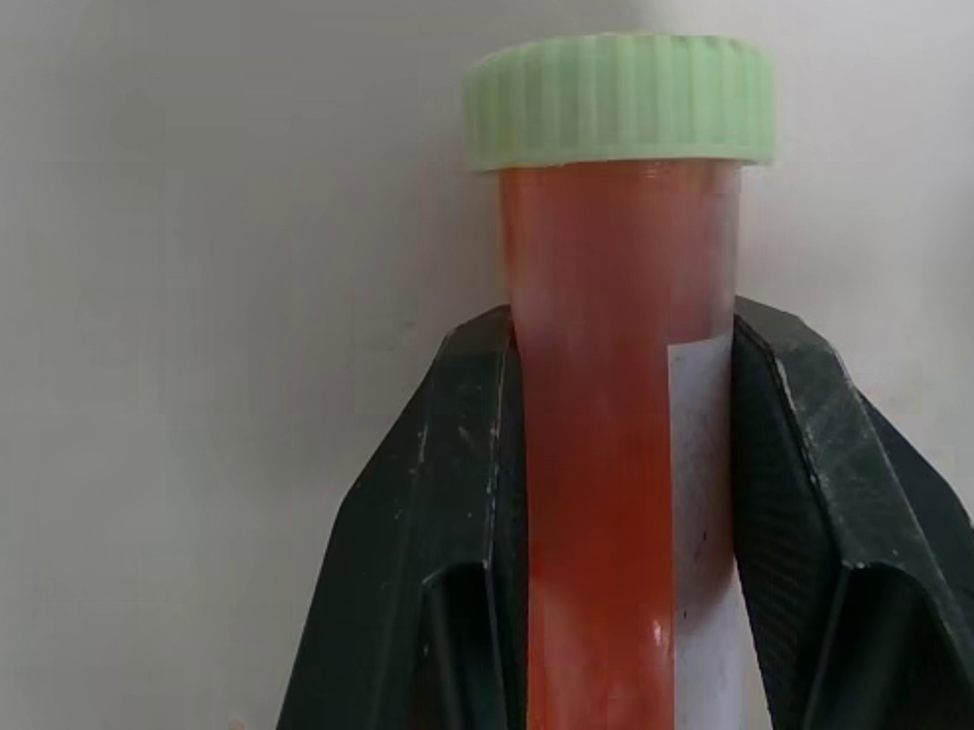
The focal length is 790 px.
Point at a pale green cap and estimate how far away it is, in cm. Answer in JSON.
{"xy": [612, 97], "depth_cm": 7.1}
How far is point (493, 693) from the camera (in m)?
0.063
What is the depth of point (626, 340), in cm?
7.7
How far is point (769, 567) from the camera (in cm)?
7.2
